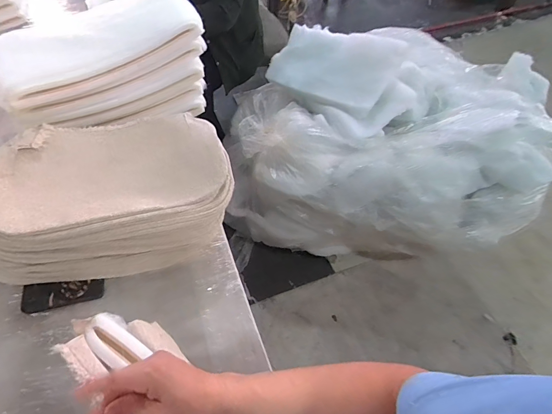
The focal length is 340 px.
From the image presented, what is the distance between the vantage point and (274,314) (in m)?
1.454

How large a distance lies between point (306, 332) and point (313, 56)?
3.605 feet

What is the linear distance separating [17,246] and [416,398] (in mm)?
635

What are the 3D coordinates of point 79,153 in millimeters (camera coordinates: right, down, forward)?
(-412, -111, 665)

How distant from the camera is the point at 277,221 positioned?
54.23 inches

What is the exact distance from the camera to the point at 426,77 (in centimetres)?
132.2

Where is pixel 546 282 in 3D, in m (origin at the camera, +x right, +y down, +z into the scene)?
(1.137, 0.322, 1.591)

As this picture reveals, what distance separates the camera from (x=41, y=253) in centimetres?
57.6

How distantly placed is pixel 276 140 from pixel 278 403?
0.912 metres

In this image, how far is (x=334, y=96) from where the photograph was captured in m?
1.294

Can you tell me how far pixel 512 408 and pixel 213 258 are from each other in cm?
58.2

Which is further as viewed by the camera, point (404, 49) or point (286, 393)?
point (404, 49)

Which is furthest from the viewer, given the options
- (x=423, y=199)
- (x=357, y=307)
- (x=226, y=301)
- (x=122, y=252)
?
(x=357, y=307)

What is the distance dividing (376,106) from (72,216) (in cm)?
98.6

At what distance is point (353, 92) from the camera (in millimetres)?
1224

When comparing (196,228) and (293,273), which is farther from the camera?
(293,273)

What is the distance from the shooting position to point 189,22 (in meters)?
0.760

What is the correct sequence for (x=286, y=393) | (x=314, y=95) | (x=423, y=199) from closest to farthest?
(x=286, y=393), (x=423, y=199), (x=314, y=95)

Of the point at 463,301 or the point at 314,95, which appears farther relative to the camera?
the point at 463,301

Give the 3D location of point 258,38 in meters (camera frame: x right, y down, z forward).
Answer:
(-0.088, -0.761, 1.529)

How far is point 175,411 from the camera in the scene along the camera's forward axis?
0.357 meters

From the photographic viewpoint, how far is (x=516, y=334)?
146.8cm

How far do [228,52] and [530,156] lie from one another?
1.163 m
